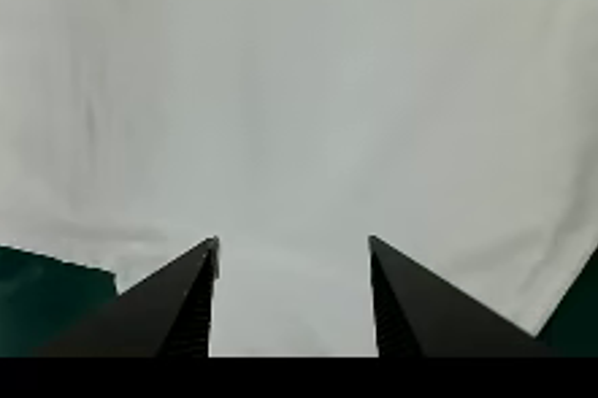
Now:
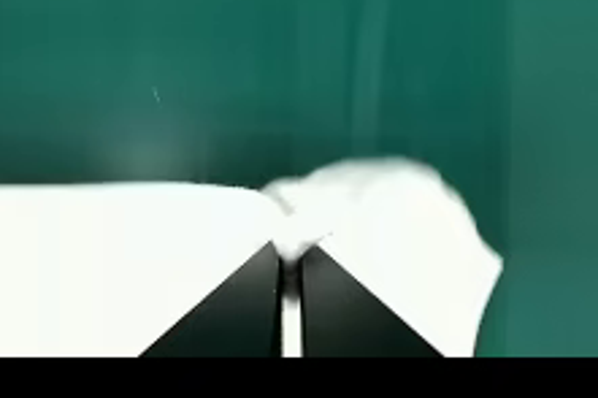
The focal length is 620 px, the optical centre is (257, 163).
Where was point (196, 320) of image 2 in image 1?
on the gripper
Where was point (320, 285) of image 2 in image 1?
on the gripper
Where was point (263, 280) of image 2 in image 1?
on the gripper
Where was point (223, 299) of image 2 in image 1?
on the gripper
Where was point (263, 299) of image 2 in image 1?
on the gripper
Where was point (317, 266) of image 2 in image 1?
on the gripper
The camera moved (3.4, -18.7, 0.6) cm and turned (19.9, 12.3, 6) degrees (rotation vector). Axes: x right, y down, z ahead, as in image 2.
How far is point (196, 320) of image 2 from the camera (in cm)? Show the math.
Same point in image 1: it moves with the camera, so can't triangulate
Depth ≈ 11.6 cm
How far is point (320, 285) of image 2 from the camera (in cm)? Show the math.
Same point in image 1: it moves with the camera, so can't triangulate
Depth ≈ 13.3 cm
